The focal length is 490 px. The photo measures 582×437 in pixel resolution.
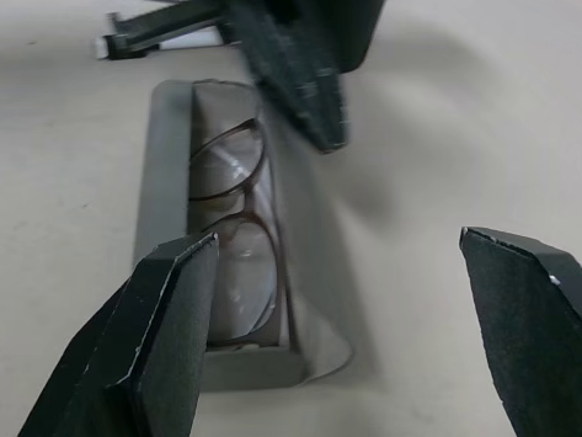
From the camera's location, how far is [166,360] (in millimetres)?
70

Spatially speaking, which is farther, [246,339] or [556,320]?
[246,339]

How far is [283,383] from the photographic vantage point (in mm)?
166

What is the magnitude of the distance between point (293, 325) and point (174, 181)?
0.073m

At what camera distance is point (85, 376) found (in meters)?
0.062

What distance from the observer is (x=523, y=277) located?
0.080 m

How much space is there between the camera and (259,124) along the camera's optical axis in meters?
0.212

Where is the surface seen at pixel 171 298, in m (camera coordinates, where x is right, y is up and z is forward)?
(-0.018, -0.012, 0.073)

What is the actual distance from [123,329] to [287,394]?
11.4 cm

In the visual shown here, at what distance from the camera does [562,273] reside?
7.4cm

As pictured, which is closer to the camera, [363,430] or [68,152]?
[363,430]

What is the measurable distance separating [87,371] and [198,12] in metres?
0.158

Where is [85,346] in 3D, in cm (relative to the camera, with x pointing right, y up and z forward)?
(-2.8, -1.7, 6.6)

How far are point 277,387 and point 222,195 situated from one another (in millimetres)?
74

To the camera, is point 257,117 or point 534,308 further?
point 257,117

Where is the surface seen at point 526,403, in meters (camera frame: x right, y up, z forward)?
(0.037, -0.029, 0.078)

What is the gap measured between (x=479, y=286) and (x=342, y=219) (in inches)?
5.01

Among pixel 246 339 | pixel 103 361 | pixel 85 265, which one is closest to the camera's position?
pixel 103 361

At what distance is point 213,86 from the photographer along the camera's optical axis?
22.1 centimetres

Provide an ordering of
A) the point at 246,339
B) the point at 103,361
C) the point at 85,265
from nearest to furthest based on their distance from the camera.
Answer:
the point at 103,361 < the point at 246,339 < the point at 85,265

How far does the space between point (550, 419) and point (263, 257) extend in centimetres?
11.6

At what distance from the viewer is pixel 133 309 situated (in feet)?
0.230

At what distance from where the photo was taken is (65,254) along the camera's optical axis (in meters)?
0.198
